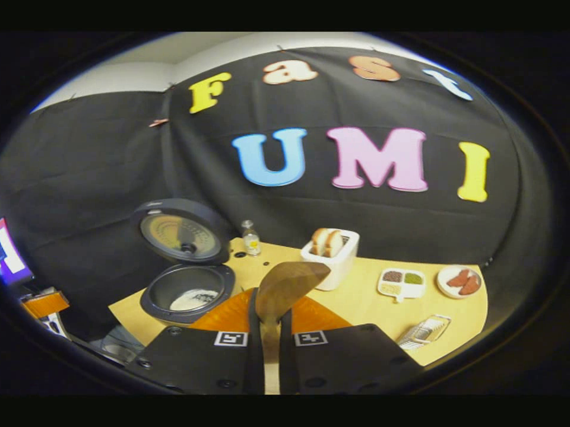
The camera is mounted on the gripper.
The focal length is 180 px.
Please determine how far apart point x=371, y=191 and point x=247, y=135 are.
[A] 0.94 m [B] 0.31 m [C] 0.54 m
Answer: [C]
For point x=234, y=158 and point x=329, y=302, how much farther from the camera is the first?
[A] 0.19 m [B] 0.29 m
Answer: [B]
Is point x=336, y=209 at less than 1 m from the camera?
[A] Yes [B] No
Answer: [A]
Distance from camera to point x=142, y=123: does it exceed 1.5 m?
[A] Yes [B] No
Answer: [B]
